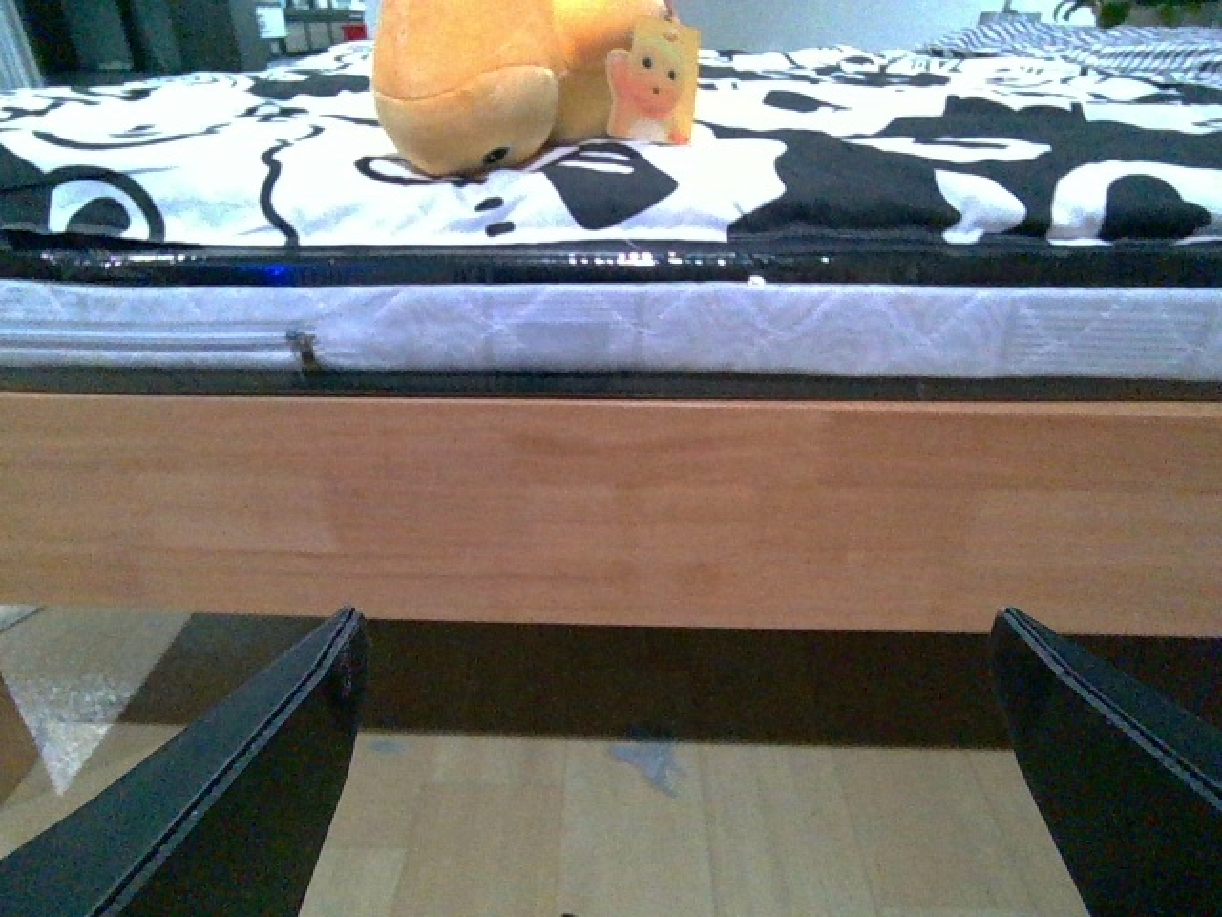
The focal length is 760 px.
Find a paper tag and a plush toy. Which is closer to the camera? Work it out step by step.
Paper tag: at (655, 75), depth ~ 44.2 cm
Plush toy: at (482, 85), depth ~ 40.0 cm
Comparison: 40.0 < 44.2
Closer: plush toy
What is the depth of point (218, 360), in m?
0.415
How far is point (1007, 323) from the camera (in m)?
0.391
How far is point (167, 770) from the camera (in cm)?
6.9
